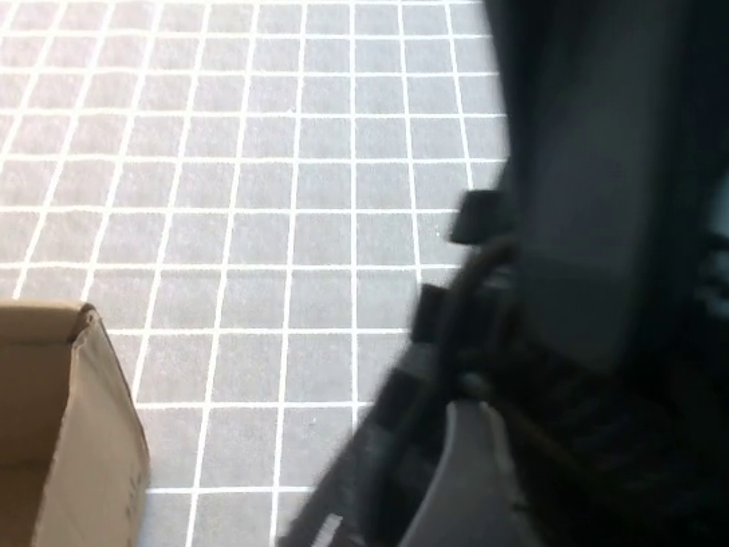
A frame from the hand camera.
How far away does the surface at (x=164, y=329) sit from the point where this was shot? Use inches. 18.3
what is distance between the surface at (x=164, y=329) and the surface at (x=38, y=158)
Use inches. 7.0
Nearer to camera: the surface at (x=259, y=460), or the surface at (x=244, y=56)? surface at (x=259, y=460)
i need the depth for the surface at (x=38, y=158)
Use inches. 22.0
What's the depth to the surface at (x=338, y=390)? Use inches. 17.3
